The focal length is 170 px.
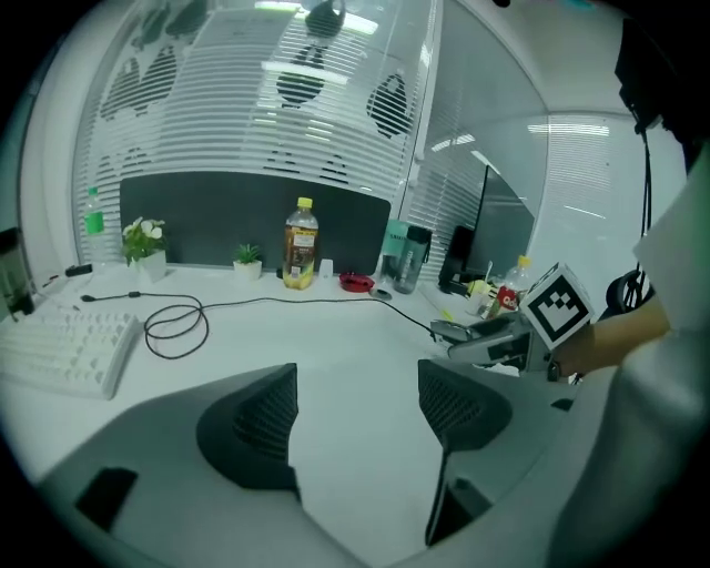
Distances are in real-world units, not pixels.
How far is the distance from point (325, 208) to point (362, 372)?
37.3cm

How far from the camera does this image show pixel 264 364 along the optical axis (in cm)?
18.5

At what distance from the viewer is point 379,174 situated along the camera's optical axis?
1.528 feet

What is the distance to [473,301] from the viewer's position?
1.214 feet

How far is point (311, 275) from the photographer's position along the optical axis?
0.39m

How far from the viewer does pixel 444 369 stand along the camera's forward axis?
0.07 m

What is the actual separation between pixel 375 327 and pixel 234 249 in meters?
0.39

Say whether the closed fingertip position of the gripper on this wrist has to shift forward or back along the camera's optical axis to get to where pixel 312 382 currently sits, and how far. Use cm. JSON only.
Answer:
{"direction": "forward", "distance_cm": 7.1}

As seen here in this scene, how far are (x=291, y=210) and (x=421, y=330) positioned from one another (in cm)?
40.7

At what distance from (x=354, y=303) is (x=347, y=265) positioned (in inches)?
5.80

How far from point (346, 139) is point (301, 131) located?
130 millimetres

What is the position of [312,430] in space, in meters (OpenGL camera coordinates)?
(-0.043, -0.144, -0.128)

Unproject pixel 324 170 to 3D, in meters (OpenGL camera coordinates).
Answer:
(-0.090, 0.323, -0.420)

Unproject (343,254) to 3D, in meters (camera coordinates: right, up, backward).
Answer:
(-0.037, 0.082, -0.470)

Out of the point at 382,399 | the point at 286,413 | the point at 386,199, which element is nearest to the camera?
the point at 286,413

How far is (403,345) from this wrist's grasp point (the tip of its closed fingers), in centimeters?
19.3

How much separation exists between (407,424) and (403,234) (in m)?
0.48

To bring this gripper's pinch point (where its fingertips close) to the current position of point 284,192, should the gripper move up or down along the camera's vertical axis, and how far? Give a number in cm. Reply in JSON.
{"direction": "up", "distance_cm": 26.9}

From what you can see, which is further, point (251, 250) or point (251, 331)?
point (251, 250)

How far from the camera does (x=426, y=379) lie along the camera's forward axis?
7.8cm

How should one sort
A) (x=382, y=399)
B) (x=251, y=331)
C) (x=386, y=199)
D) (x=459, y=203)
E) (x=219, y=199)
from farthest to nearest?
(x=459, y=203) > (x=386, y=199) > (x=219, y=199) > (x=251, y=331) > (x=382, y=399)

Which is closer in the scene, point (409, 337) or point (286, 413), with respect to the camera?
point (286, 413)

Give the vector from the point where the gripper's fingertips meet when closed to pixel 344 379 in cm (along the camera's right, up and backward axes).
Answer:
(-2.3, -6.9, -8.4)

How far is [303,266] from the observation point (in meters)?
0.36

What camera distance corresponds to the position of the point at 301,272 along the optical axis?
35.9 centimetres

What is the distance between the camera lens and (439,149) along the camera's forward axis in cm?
47.0

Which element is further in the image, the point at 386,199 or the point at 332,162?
the point at 386,199
